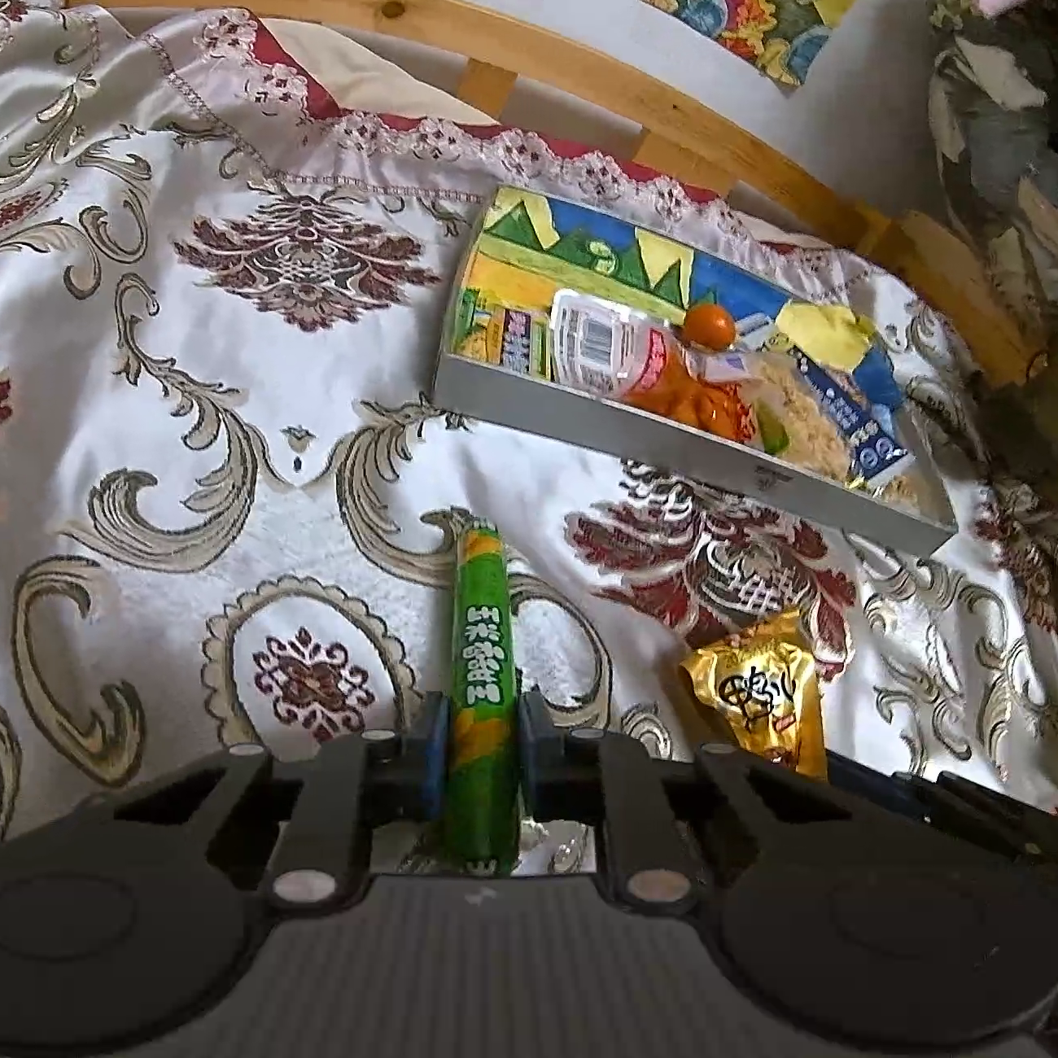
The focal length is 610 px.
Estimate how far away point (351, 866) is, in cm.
6.4
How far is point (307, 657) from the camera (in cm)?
16.9
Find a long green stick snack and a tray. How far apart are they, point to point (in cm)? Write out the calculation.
Long green stick snack: pixel (482, 642), depth: about 16.6 cm
Tray: pixel (682, 430), depth: about 28.1 cm
Difference across the image: about 13.1 cm
Depth difference = 28.1 - 16.6 = 11.5 cm
Total distance = sqrt(difference across the image^2 + depth difference^2) = sqrt(13.1^2 + 11.5^2) = 17.4 cm
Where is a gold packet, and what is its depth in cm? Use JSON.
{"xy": [762, 692], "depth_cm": 19.0}
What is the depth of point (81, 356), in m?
0.194
